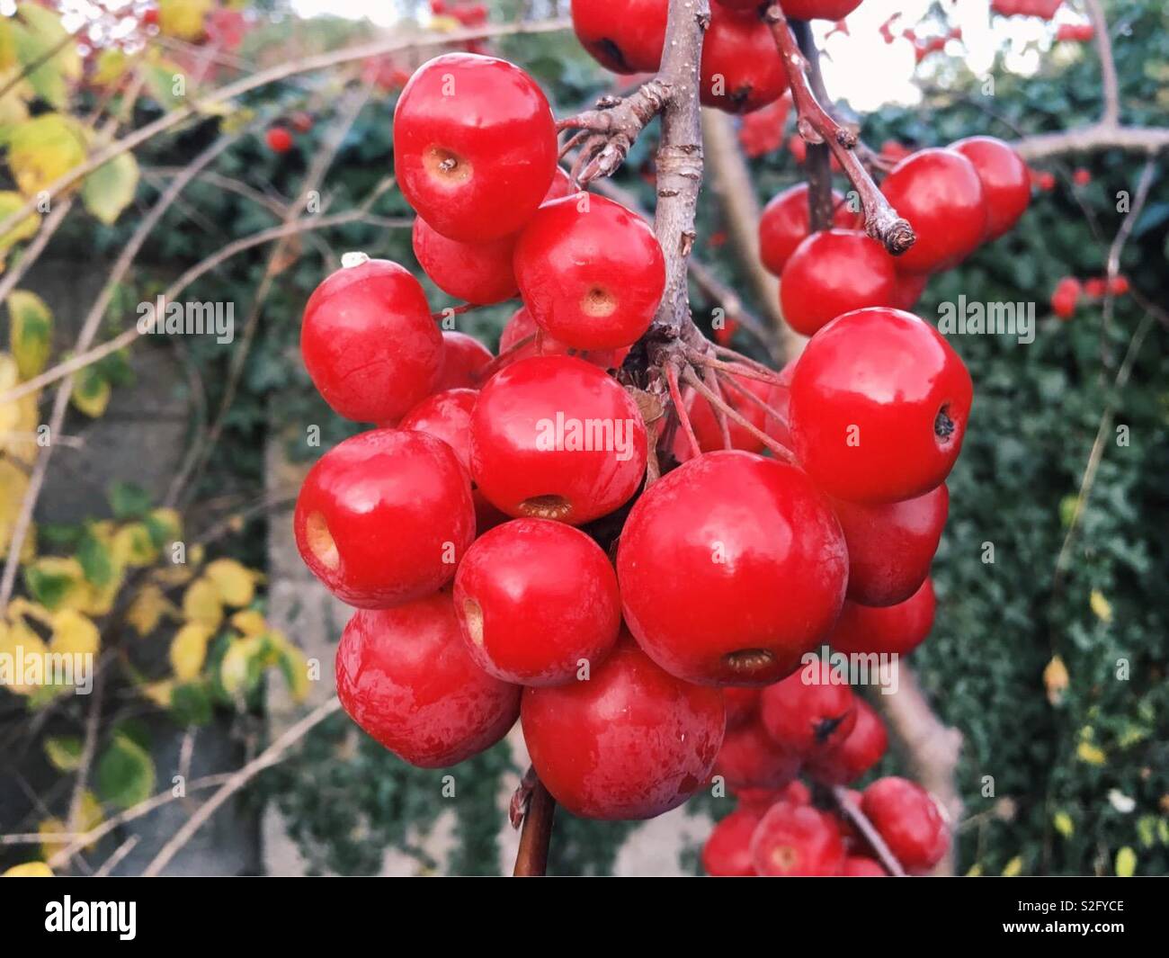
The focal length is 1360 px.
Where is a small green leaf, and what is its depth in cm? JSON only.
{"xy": [125, 774], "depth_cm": 38.4}
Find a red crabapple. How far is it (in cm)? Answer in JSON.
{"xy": [732, 569], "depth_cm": 16.3}
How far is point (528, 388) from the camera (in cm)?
16.6
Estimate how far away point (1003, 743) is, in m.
0.468
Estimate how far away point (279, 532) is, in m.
0.480
